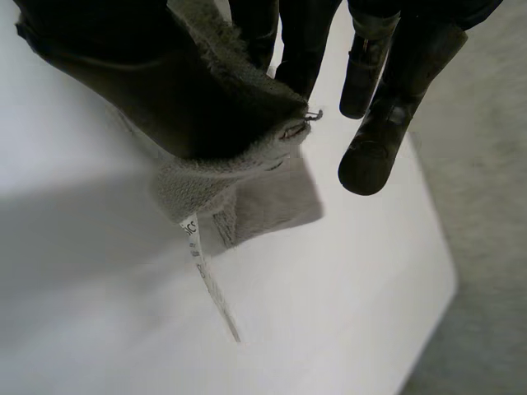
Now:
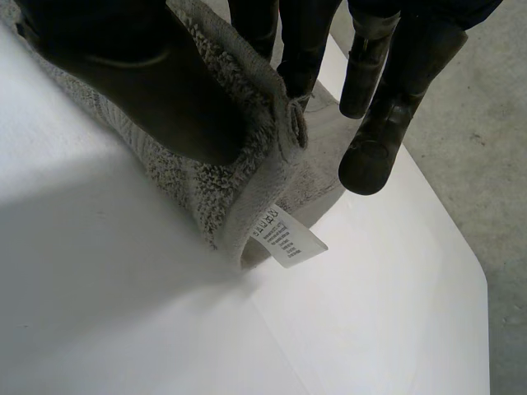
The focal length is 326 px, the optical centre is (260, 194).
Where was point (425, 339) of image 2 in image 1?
[368, 308]
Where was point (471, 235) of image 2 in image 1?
[454, 249]
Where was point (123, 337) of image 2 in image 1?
[172, 239]
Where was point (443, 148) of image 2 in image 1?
[449, 168]
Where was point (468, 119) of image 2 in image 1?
[477, 149]
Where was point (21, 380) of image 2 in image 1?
[128, 243]
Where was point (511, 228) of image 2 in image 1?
[489, 250]
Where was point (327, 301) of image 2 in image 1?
[296, 258]
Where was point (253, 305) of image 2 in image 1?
[245, 245]
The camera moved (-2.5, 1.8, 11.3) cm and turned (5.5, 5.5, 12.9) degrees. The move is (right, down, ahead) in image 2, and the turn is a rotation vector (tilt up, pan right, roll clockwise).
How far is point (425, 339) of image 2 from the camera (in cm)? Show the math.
Match in image 1: (368, 308)
Lens distortion: small
Without the rotation = (368, 308) rotated by (-5.5, -5.5, -12.9) degrees = (364, 316)
Shift in x = 364 − 425 = -61 px
Pixels from centre = 364 − 260 = 104 px
Depth = (focal length × move right − pixels from centre × move ahead) / shift = (326 × (-2.5) − 104 × 11.3) / (-61) = (-815 − 1175.2) / (-61) = -1990.2 / (-61) = 32.6 cm
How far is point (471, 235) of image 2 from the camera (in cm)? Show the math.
Match in image 1: (454, 249)
Lens distortion: small
Without the rotation = (454, 249) rotated by (-5.5, -5.5, -12.9) degrees = (427, 238)
Shift in x = 427 − 471 = -44 px
Pixels from centre = 427 − 260 = 167 px
Depth = (focal length × move right − pixels from centre × move ahead) / shift = (326 × (-2.5) − 167 × 11.3) / (-44) = (-815 − 1887.1) / (-44) = -2702.1 / (-44) = 61.4 cm
